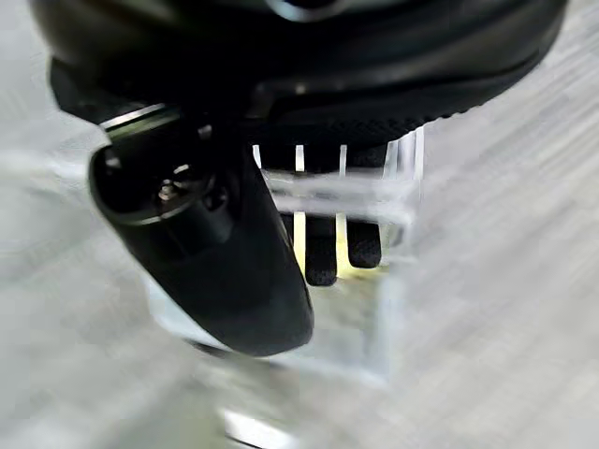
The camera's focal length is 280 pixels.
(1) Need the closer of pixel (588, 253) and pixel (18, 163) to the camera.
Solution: pixel (18, 163)
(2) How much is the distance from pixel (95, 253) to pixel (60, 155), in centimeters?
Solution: 22.3
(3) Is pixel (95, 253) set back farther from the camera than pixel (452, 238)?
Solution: nope
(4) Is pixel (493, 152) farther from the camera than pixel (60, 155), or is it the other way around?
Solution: pixel (493, 152)
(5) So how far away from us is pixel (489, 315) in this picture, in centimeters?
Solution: 64.3
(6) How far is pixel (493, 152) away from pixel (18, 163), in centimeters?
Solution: 107.7
